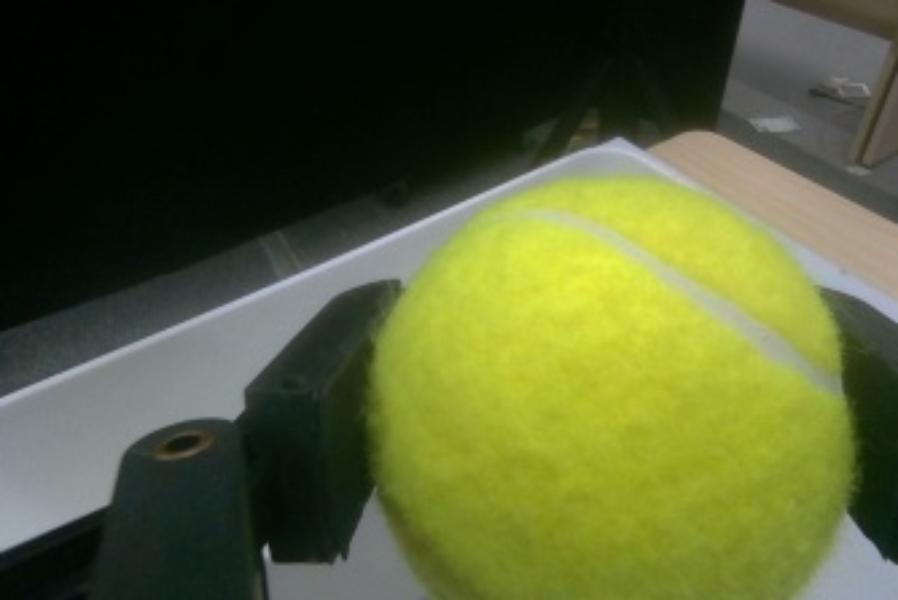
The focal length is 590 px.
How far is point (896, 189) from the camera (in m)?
1.524
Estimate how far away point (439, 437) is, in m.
0.069
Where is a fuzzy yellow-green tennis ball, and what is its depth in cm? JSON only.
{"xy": [614, 439], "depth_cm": 6.4}
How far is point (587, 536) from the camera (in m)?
0.064
